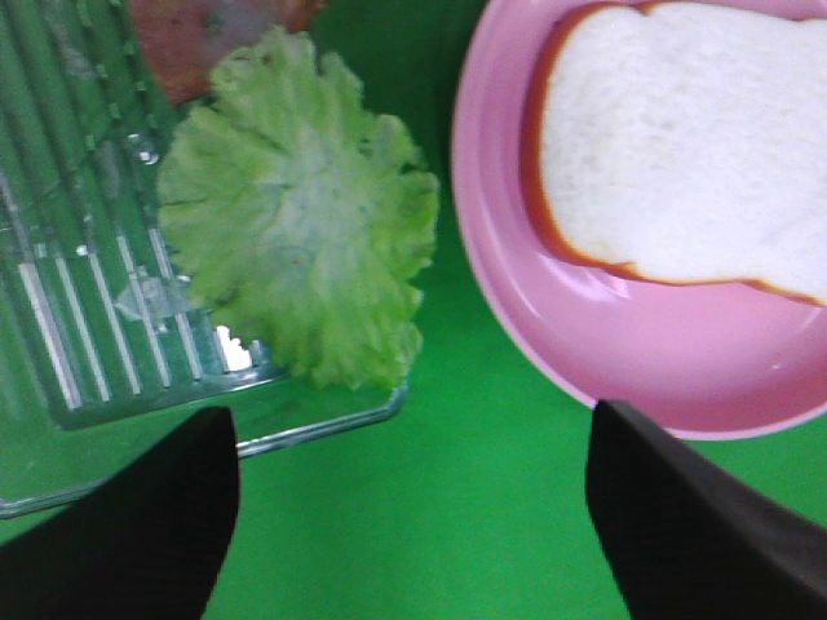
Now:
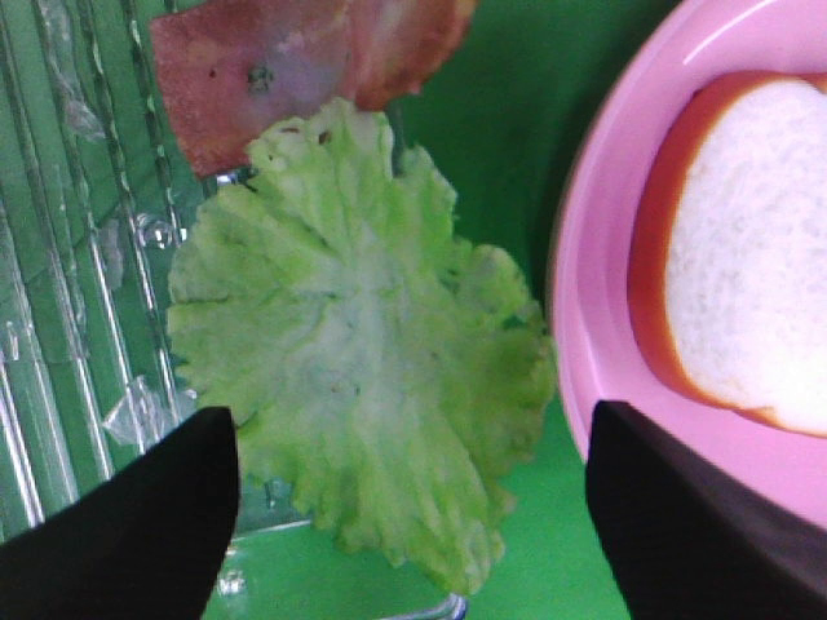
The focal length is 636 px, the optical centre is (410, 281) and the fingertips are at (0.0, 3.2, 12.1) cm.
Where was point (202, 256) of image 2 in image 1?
[182, 167]
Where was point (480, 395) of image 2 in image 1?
[393, 227]
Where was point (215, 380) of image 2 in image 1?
[202, 264]
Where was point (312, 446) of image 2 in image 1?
[283, 311]
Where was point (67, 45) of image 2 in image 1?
[59, 5]
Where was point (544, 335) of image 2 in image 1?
[429, 173]
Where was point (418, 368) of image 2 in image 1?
[352, 223]
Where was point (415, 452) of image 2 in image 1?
[356, 289]
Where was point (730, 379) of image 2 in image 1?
[598, 240]
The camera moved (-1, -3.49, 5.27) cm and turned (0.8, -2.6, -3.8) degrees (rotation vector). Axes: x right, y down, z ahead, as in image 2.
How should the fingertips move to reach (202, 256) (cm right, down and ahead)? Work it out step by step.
In image 1: (182, 167)
Lens distortion: small
Without the rotation = (182, 167) rotated by (-0.8, 2.6, 3.8) degrees = (222, 164)
Shift in y = 164 - 256 = -92 px
Pixels from centre = 164 - 281 = -117 px
Depth = (focal length × move down - pixels from centre × move ahead) / shift = (636 × (-3.49) - (-117) × 5.27) / (-92) = (-2219.64 - (-616.59)) / (-92) = -1603.05 / (-92) = 17.4 cm
Right of the camera = (x - centre x) × depth / focal length = (202 - 410) × 17.4 / 636 = -5.7 cm
Down from the camera = (y - centre y) × depth / focal length = (256 - 281) × 17.4 / 636 = -0.7 cm
From the fingertips = (right, down, depth) - fingertips = (-5.7, -0.7, 17.4) - (0.0, 3.2, 12.1) = (-5.7, -3.9, 5.3) cm
Is that point where the fingertips would close? no
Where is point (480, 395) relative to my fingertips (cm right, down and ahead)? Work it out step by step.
In image 1: (393, 227)
Lens distortion: small
Without the rotation = (393, 227) rotated by (-0.8, 2.6, 3.8) degrees = (425, 236)
Shift in y = 236 - 395 = -159 px
Pixels from centre = 236 - 281 = -45 px
Depth = (focal length × move down - pixels from centre × move ahead) / shift = (636 × (-3.49) - (-45) × 5.27) / (-159) = (-2219.64 - (-237.15)) / (-159) = -1982.49 / (-159) = 12.5 cm
Right of the camera = (x - centre x) × depth / focal length = (480 - 410) × 12.5 / 636 = 1.4 cm
Down from the camera = (y - centre y) × depth / focal length = (395 - 281) × 12.5 / 636 = 2.2 cm
From the fingertips = (right, down, depth) - fingertips = (1.4, 2.2, 12.5) - (0.0, 3.2, 12.1) = (1.4, -1.0, 0.4) cm
Is that point where the fingertips would close? maybe
